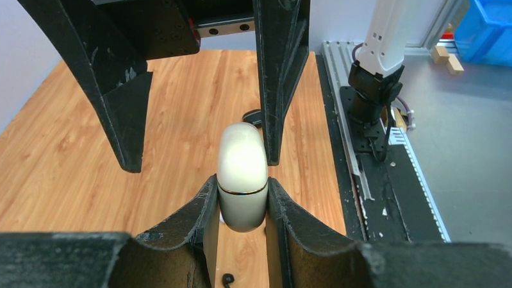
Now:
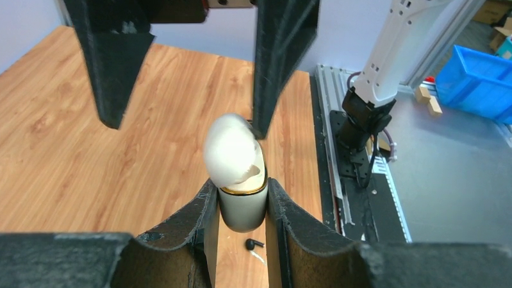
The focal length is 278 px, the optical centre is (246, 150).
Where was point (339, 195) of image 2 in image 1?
[356, 172]
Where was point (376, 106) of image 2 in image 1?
[384, 76]
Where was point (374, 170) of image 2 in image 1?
[391, 141]
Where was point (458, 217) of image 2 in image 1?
[489, 178]
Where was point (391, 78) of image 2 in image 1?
[397, 44]
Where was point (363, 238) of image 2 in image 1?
[385, 212]
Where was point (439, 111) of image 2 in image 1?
[461, 69]
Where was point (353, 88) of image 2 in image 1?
[357, 61]
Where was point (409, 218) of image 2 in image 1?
[433, 187]
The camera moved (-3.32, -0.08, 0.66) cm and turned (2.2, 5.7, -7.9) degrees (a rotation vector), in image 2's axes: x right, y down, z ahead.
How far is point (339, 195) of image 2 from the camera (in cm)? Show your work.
Match in image 1: (356, 172)
Lens distortion: small
Corrected for the turn = (356, 172) rotated by (-2.2, -5.7, 7.9) degrees = (321, 195)
Shift in x = 321 - 339 = -18 px
Pixels from centre = 321 - 246 = 75 px
Depth = (focal length · move right - pixels from centre · move ahead) / shift = (278 · (-3.32) - 75 · 0.66) / (-18) = (-922.96 - 49.5) / (-18) = -972.46 / (-18) = 54.0 cm
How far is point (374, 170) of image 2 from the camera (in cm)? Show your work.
Match in image 1: (391, 141)
Lens distortion: small
Corrected for the turn = (391, 141) rotated by (-2.2, -5.7, 7.9) degrees = (357, 169)
Shift in x = 357 - 374 = -17 px
Pixels from centre = 357 - 246 = 111 px
Depth = (focal length · move right - pixels from centre · move ahead) / shift = (278 · (-3.32) - 111 · 0.66) / (-17) = (-922.96 - 73.26) / (-17) = -996.22 / (-17) = 58.6 cm
